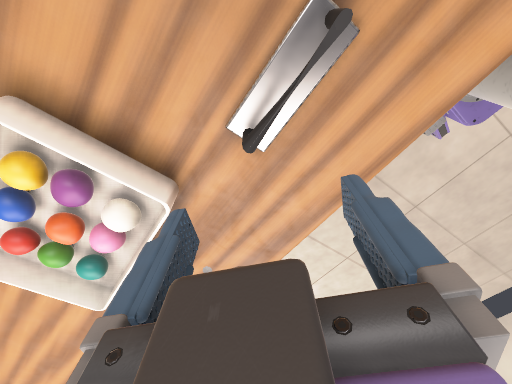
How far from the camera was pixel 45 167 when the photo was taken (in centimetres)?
28.8

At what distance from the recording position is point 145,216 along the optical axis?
0.347 meters

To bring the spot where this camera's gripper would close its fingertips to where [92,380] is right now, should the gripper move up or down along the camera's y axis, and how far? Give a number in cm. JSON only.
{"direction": "down", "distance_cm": 3.6}

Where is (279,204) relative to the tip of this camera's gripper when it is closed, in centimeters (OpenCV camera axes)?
(2.7, 0.5, 18.7)

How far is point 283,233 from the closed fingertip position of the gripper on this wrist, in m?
0.226

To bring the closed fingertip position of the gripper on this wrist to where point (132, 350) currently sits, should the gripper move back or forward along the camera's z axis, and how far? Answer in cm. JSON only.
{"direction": "back", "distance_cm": 9.0}

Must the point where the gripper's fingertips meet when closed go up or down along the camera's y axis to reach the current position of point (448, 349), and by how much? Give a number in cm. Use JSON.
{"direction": "down", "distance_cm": 2.0}

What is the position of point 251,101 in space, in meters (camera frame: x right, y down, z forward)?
(-0.005, -0.094, 0.259)

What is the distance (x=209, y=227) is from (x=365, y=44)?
0.288 m

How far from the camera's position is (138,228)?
0.359 meters

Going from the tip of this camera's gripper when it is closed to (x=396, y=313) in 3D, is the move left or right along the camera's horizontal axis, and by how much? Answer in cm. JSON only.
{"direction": "right", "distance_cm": 2.8}

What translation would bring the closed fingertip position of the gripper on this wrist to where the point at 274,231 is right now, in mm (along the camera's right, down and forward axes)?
(22, 47, 215)

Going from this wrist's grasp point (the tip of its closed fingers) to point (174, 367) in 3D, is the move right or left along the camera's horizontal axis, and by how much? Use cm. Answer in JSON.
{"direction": "left", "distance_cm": 1.9}

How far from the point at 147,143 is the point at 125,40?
0.103 metres

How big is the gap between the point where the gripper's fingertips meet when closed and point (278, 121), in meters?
0.145

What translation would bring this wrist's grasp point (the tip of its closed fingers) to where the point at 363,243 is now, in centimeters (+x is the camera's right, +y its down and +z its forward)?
(4.8, 1.4, -3.3)

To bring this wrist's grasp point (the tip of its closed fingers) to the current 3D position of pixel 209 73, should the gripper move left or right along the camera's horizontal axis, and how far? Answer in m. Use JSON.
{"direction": "left", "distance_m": 0.052}

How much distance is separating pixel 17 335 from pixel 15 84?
1.830ft

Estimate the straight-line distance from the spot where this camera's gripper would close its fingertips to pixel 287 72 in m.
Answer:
0.157

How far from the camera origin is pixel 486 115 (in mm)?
686
